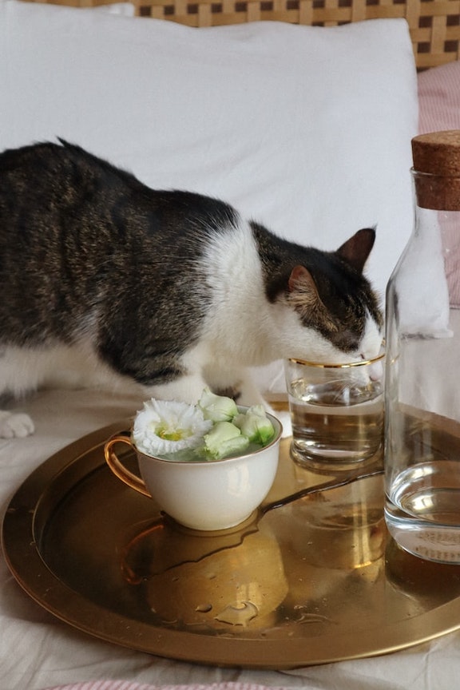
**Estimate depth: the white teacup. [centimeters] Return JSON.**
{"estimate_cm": 87.7}

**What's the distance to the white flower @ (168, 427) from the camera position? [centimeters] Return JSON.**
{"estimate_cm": 91.3}

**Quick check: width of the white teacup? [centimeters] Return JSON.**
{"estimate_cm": 9.2}

